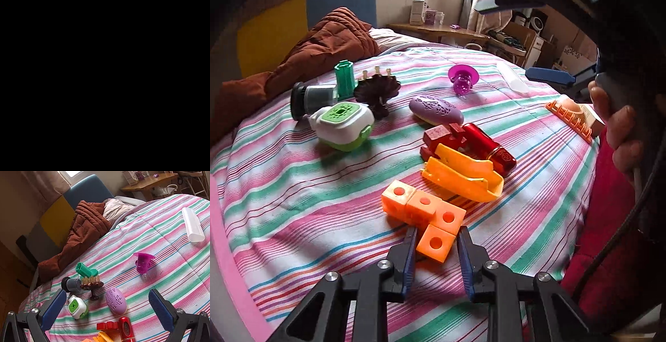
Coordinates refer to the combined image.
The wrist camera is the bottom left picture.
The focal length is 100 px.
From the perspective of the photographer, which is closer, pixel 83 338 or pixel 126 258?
pixel 83 338

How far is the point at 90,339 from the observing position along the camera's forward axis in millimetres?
182

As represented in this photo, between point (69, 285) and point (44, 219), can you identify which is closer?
point (69, 285)

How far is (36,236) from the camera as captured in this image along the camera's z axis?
0.918 metres

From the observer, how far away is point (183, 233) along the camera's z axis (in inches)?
8.63

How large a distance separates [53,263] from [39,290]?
0.259 meters

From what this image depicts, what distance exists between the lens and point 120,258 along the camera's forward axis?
31.4 cm

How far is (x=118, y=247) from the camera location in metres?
0.352

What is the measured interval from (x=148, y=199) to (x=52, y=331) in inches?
40.83

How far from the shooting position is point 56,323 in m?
0.264

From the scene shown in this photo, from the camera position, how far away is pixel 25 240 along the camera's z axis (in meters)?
1.033

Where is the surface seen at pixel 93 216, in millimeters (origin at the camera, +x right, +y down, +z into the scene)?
(-60, -210, 499)

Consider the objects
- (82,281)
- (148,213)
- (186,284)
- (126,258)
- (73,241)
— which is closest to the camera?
(186,284)

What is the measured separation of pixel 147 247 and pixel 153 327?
21.4 cm

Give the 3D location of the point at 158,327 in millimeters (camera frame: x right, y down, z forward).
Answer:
(98, 130, 132)

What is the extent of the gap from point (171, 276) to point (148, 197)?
770 mm

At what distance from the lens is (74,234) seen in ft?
1.722
